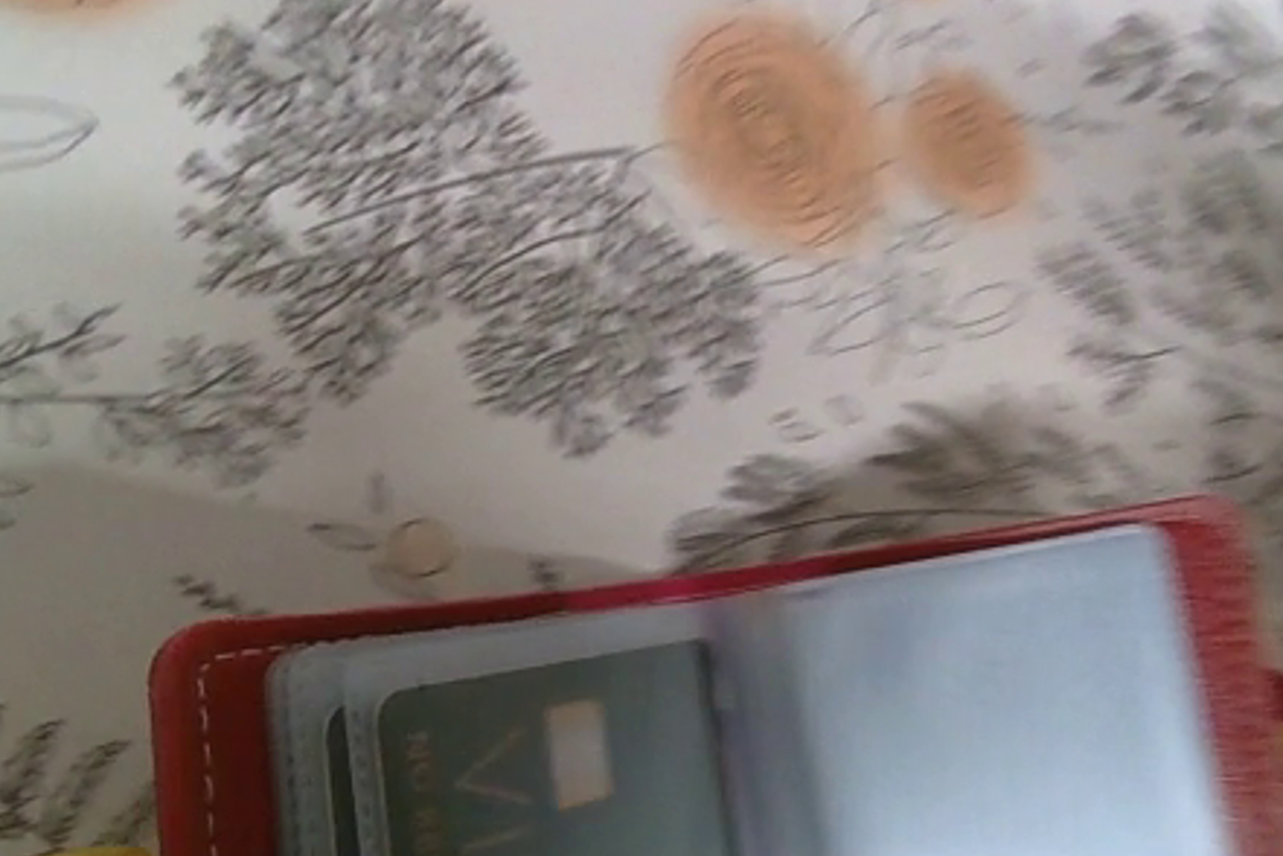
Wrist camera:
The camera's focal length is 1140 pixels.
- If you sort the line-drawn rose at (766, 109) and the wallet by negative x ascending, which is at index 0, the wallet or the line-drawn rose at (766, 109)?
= the wallet
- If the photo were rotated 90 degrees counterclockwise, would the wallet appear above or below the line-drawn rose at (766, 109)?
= above
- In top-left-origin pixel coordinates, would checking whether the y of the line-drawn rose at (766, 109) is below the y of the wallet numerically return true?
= yes
